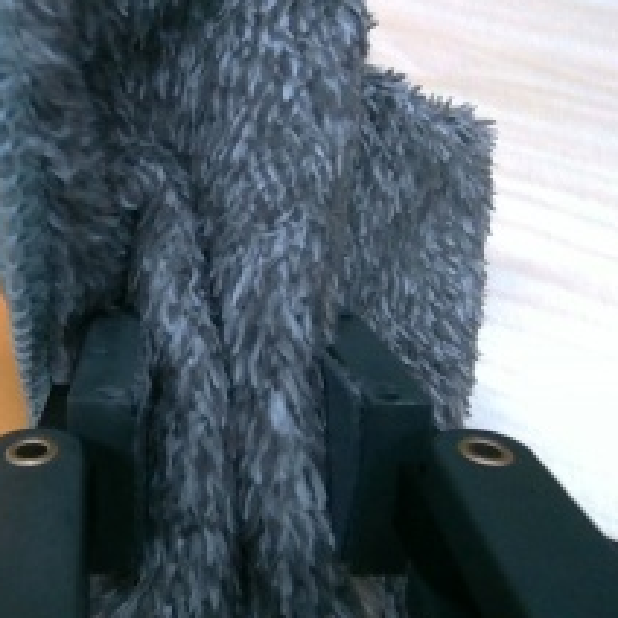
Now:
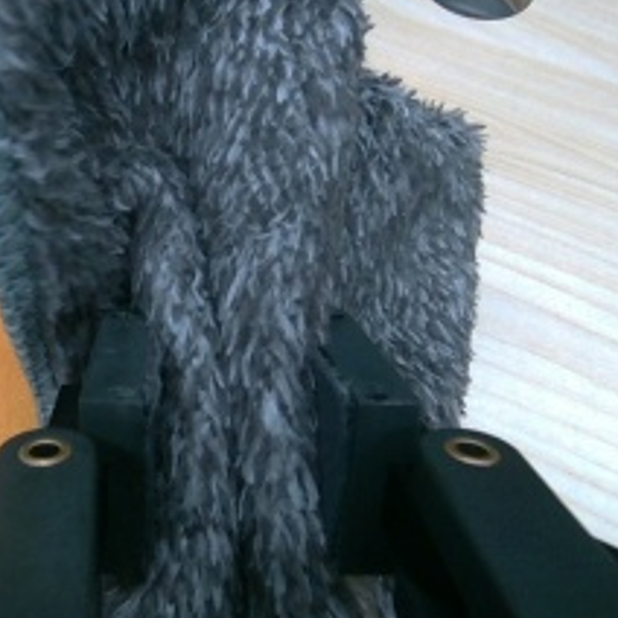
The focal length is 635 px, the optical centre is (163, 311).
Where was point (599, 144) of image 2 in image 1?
[579, 65]
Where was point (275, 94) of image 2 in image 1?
moved
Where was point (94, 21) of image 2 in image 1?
moved
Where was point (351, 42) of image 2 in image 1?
moved
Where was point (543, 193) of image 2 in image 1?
[523, 117]
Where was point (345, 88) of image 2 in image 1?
moved
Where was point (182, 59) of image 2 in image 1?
moved
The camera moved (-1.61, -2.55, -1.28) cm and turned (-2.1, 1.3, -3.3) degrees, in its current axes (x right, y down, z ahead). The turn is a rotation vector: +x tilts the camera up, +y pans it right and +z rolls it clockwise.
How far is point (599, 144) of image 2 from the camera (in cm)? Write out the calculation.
Match in image 1: (579, 65)
Lens distortion: small
Without the rotation = (579, 65) rotated by (2.1, -1.3, 3.3) degrees = (578, 66)
Parallax in y = 66 - 144 = -78 px
Pixels from centre = 66 - 311 = -245 px
Depth = (focal length × move down - pixels from centre × move ahead) / parallax = (635 × (-2.55) - (-245) × (-1.28)) / (-78) = (-1619.25 - 313.6) / (-78) = -1932.85 / (-78) = 24.8 cm
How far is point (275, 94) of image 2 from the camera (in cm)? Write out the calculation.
Match in image 1: it moved, so can't triangulate
Estimated depth ≈ 9.3 cm
